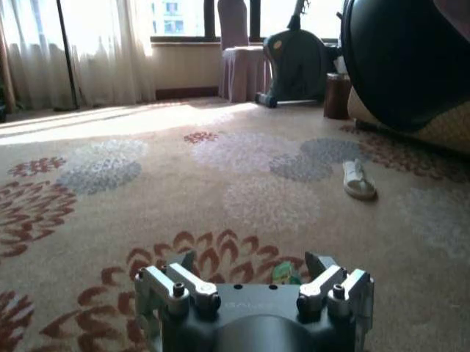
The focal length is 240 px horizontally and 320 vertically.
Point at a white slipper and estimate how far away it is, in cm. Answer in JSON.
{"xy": [359, 180], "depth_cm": 85.3}
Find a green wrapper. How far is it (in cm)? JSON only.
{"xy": [286, 274], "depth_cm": 46.9}
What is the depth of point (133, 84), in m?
2.61
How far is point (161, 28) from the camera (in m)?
2.85
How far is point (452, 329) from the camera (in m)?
0.43
